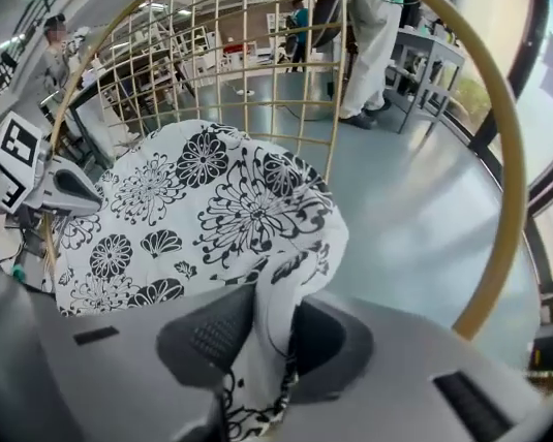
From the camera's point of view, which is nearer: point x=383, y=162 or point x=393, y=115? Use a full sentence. The nearer to the camera, of point x=383, y=162 and point x=393, y=115, is point x=383, y=162.
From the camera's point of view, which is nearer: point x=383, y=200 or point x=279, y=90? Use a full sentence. The nearer to the camera, of point x=383, y=200 and point x=279, y=90, is point x=383, y=200.
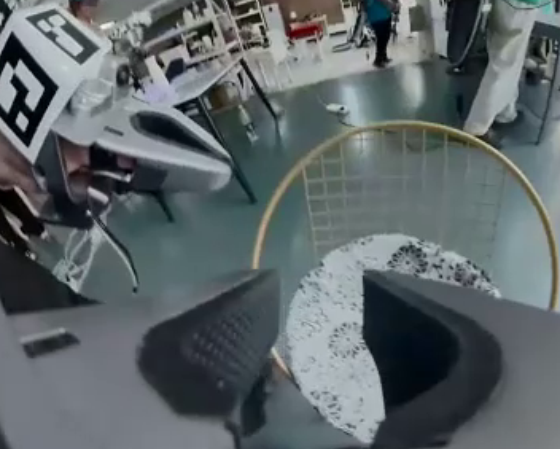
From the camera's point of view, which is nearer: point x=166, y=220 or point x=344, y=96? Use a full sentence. The nearer to the camera, of point x=166, y=220 and point x=344, y=96, is point x=166, y=220.
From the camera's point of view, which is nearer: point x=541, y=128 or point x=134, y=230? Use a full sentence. The nearer to the camera, of point x=541, y=128 and point x=134, y=230, is point x=541, y=128.
